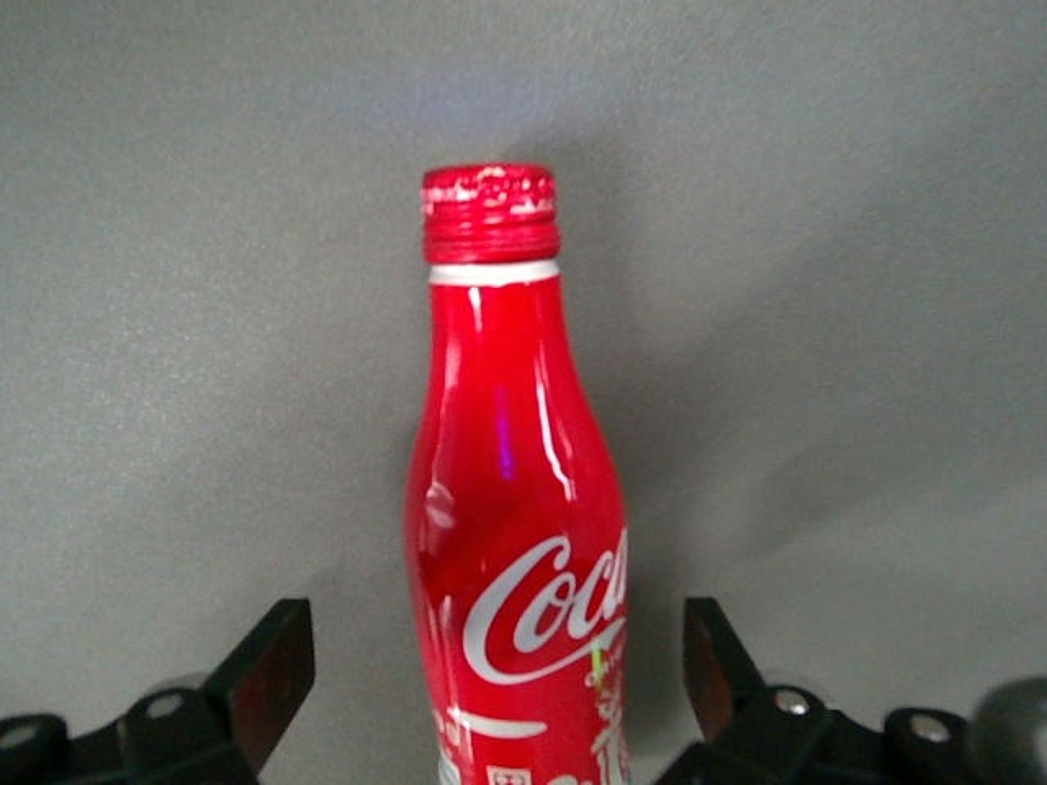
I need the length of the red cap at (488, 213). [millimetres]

25 mm.

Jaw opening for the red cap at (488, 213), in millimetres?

18 mm.

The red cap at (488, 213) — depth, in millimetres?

113 mm.

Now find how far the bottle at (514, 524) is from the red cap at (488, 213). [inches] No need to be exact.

2 in.

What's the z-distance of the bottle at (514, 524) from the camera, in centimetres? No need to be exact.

12 cm.

